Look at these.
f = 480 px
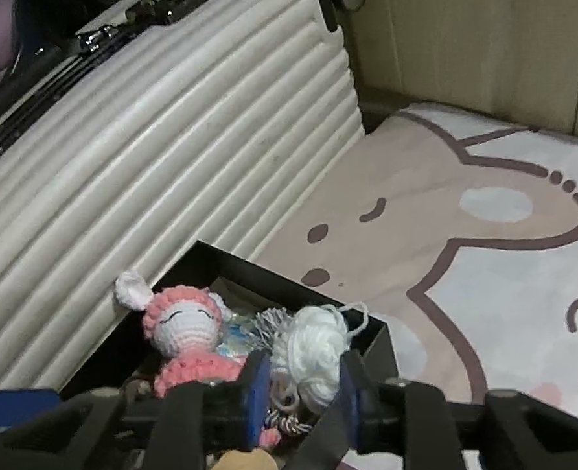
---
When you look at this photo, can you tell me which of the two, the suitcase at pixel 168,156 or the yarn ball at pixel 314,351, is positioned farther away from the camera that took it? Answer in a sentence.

The more distant is the suitcase.

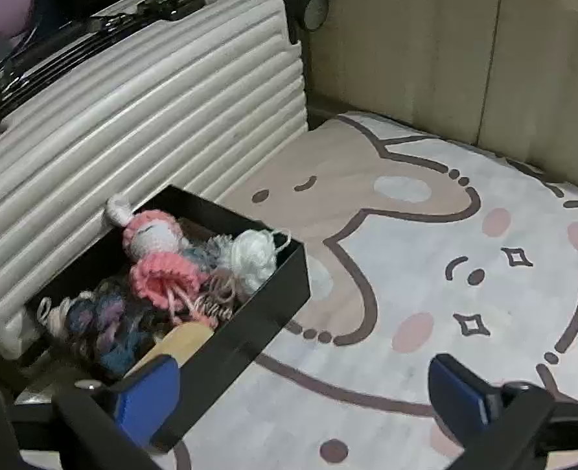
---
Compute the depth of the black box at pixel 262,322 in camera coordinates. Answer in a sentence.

The black box at pixel 262,322 sits about 39.3 cm away.

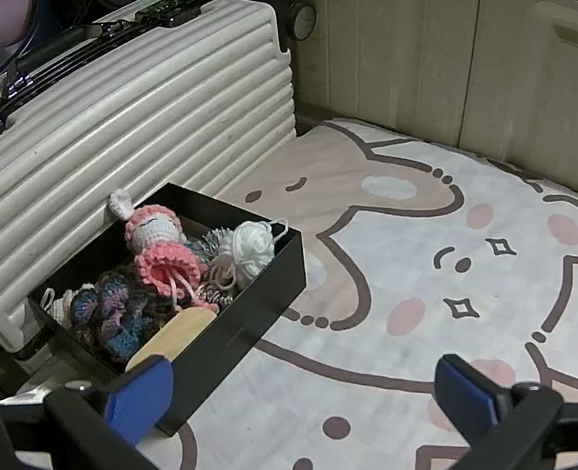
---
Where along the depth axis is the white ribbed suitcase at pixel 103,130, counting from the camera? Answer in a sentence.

Its depth is about 41.0 cm.

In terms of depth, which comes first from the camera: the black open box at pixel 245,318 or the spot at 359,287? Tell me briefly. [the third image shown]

Going with the black open box at pixel 245,318.

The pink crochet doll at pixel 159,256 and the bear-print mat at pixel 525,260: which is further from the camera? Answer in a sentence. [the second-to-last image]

The more distant is the bear-print mat.

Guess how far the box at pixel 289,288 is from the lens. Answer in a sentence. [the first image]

The box at pixel 289,288 sits about 33.1 cm away.

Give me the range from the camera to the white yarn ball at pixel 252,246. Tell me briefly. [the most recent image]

40.3 cm from the camera.

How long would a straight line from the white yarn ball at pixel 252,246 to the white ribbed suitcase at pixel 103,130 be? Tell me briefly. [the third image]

Straight line: 17.4 cm.

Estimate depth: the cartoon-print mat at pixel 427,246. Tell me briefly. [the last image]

About 49.3 cm from the camera.

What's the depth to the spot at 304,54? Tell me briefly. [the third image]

Estimated at 66.3 cm.

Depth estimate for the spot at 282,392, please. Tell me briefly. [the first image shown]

Roughly 28.6 cm from the viewpoint.

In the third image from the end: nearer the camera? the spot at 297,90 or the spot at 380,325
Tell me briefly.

Should be the spot at 380,325.

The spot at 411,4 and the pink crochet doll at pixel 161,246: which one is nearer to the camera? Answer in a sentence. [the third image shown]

It looks like the pink crochet doll at pixel 161,246 is nearer.

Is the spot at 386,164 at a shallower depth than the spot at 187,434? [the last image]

No.

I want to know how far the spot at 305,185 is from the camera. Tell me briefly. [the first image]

46.9 cm, roughly.

